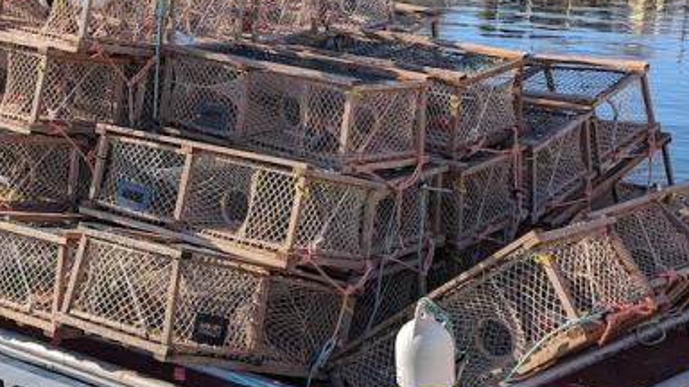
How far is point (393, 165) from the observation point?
6189 millimetres

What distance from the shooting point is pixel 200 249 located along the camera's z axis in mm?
5791

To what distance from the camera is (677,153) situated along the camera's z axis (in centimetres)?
1447

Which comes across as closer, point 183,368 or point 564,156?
point 183,368

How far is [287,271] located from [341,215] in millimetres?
388

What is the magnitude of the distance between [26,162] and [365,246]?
72.9 inches

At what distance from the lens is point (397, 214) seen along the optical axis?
6.15 meters

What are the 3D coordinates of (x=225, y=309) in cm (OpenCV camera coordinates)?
(-54, 53, 577)

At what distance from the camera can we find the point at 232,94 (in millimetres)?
6572

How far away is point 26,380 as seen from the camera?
19.5 feet

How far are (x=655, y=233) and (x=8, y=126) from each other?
3.28m

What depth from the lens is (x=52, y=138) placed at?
6.38 m

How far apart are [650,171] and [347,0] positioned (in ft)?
7.47

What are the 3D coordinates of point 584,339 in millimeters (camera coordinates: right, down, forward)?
(1011, 624, 5652)

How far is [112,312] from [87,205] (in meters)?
0.73

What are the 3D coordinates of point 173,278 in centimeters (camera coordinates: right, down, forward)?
(-76, 38, 560)

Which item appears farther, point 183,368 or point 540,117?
point 540,117

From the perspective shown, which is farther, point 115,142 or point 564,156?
point 564,156

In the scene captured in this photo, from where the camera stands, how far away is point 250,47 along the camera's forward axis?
284 inches

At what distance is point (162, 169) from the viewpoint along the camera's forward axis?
625 cm

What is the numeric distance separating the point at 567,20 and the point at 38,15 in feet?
69.7
